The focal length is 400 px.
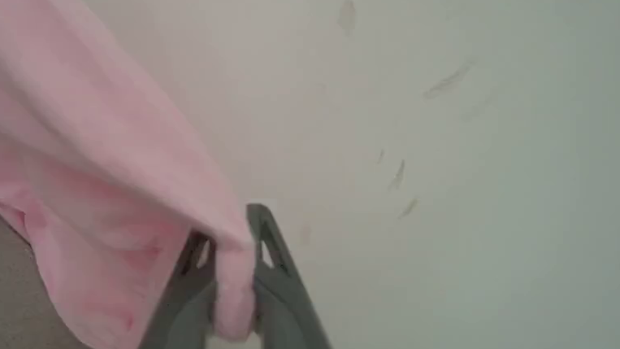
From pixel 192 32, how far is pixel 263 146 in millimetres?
90

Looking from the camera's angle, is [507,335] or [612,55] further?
[507,335]

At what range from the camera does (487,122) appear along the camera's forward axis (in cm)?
21.8

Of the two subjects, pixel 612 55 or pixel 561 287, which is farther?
pixel 561 287

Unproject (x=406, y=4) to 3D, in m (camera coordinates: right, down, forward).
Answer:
(0.048, -0.085, 0.210)

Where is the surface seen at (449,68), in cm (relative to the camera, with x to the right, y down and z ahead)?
(6.9, -5.3, 21.5)

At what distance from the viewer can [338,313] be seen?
0.966 ft

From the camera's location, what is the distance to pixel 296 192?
27.2 centimetres

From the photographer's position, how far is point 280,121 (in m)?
0.26

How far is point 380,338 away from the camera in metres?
0.29

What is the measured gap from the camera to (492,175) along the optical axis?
0.742ft

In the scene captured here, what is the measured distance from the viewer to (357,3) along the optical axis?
217 mm

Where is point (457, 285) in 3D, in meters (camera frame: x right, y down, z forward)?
(0.085, 0.065, 0.255)

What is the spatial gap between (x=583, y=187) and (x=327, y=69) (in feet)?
0.46

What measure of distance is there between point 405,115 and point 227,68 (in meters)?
0.11

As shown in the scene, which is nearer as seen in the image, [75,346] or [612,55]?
[612,55]

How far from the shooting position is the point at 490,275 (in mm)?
247

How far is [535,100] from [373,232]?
0.11 m

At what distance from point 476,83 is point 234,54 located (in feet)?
0.45

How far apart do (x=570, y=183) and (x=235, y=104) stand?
187mm

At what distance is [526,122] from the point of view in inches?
8.37
